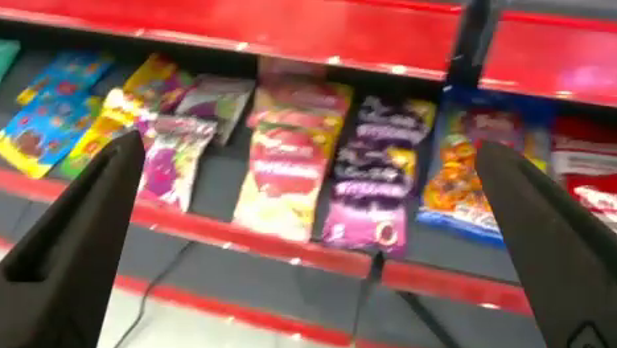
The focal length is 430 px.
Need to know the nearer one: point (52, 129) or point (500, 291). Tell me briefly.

Point (500, 291) is in front.

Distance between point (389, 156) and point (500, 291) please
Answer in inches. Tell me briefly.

Roughly 8.7 inches in a straight line.

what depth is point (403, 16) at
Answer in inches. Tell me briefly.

I'd say 8.7 inches.

